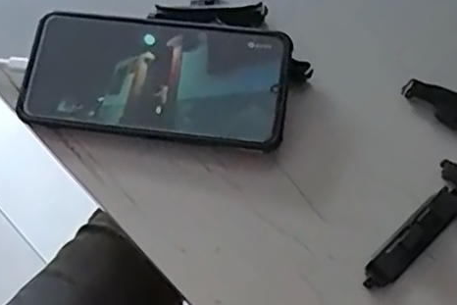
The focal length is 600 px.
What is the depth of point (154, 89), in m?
0.39
